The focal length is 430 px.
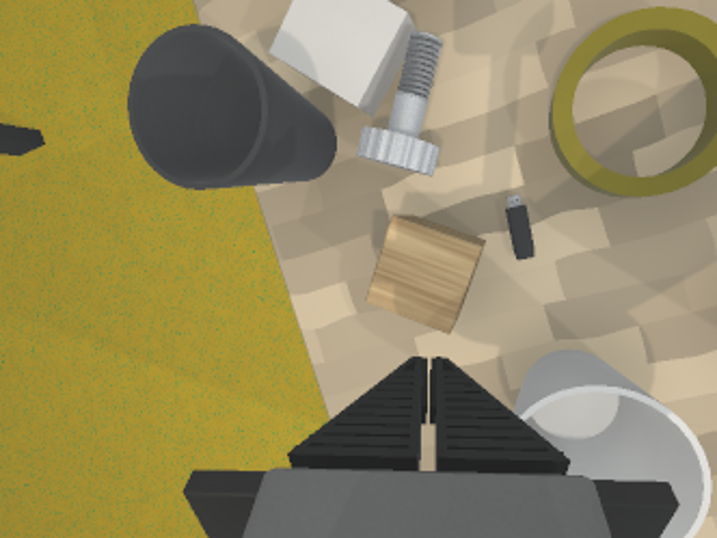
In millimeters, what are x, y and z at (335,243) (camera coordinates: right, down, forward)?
(-13, -17, 306)

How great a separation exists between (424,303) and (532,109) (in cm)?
13.7

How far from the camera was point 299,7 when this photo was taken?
0.859ft

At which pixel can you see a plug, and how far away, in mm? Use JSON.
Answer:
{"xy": [519, 227], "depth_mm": 255}

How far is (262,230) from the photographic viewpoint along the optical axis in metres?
1.307

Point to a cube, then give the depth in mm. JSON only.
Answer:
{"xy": [424, 271], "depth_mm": 234}

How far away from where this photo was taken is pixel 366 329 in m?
0.307

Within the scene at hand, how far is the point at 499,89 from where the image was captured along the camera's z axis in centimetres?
25.6

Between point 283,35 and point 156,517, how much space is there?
1.772 m

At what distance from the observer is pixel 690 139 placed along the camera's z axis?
223 mm

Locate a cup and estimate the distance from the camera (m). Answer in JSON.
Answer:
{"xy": [618, 439], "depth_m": 0.239}

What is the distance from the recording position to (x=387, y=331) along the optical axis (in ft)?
0.990

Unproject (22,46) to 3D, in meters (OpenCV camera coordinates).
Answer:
(-1.025, -0.689, 1.505)

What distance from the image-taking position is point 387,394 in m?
0.117

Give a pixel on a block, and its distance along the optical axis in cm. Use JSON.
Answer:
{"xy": [344, 37], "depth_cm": 25.5}

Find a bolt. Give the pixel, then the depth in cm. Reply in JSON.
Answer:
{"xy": [407, 113], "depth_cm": 24.5}

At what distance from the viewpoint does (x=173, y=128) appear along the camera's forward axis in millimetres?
239
